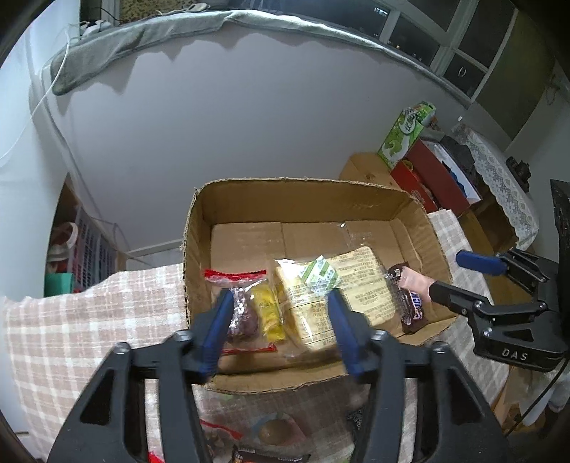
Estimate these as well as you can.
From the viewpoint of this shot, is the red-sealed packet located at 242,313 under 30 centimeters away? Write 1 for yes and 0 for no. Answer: 1
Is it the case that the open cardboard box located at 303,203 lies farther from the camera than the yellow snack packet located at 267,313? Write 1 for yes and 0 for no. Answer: 1
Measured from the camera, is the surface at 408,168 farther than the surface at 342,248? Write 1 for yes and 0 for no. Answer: 1
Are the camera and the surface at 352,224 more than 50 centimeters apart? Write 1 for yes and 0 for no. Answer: 0
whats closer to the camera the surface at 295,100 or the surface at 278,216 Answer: surface at 278,216
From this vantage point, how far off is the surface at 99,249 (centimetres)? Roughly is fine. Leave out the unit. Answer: 59
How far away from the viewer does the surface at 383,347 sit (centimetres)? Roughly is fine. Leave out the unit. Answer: 7
